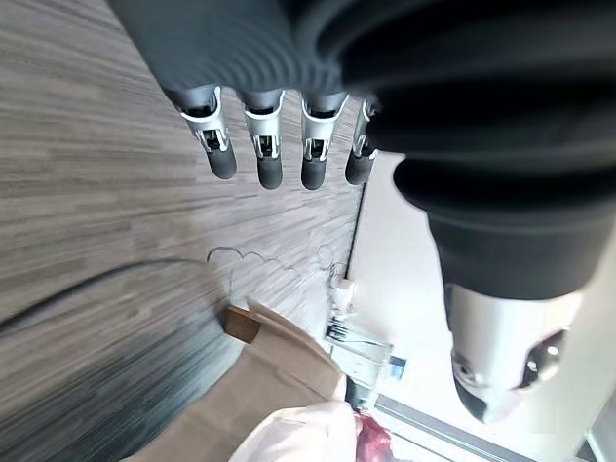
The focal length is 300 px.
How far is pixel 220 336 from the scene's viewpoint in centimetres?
113.1

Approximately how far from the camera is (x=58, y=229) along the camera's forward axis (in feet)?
1.91

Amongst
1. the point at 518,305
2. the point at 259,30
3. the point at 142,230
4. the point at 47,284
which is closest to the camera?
the point at 259,30

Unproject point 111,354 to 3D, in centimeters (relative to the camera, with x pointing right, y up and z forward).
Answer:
(-48.0, -30.3, 73.7)

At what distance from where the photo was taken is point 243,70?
78 mm

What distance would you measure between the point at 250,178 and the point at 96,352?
2.168ft

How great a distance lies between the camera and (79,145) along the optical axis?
1.919ft

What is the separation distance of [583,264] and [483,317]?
0.04m

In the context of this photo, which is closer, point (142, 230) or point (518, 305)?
point (518, 305)

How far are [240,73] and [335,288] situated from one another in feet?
7.81

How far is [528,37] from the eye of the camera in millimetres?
48

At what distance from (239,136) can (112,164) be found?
15.85 inches

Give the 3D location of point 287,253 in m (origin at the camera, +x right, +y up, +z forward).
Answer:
(-0.102, -0.113, 1.471)

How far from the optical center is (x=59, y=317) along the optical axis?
0.61 meters

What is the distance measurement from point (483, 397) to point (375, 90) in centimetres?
15.8

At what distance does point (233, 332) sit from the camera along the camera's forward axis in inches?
43.51

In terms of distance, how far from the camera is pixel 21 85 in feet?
1.62

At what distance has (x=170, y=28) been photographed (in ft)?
0.23

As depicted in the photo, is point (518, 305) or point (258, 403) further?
point (258, 403)

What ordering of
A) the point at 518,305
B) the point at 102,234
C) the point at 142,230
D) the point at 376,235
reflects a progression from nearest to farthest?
the point at 518,305 < the point at 102,234 < the point at 142,230 < the point at 376,235

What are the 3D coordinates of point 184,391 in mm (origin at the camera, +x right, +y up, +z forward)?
(-423, -551, 1022)

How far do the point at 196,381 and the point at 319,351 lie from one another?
48.6 centimetres

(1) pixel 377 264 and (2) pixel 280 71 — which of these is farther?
(1) pixel 377 264
